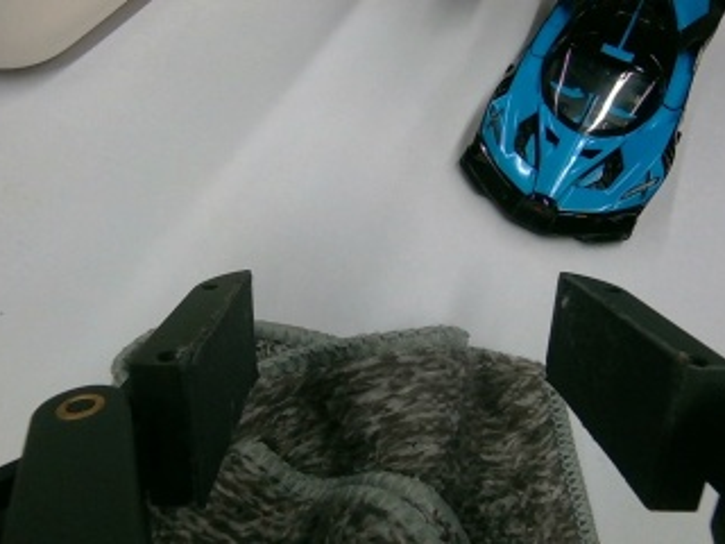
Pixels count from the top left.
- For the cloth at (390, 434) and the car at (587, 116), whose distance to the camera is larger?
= car
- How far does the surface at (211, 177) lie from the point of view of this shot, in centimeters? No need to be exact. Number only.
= 19
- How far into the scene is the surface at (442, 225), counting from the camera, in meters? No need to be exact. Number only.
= 0.18
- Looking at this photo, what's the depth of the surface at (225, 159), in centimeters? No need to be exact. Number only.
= 19
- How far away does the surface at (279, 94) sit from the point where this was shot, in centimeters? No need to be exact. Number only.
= 21
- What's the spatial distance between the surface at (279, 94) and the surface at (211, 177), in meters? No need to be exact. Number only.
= 0.05
